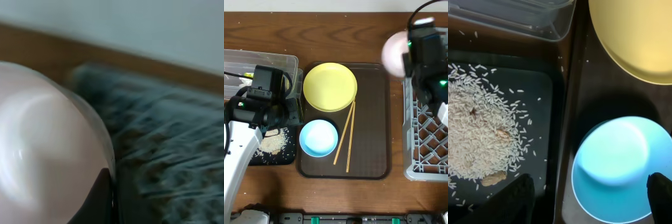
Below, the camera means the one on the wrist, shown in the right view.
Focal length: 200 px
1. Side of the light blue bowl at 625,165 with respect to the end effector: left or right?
Right!
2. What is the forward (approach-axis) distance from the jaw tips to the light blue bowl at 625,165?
The light blue bowl at 625,165: 5.3 inches.
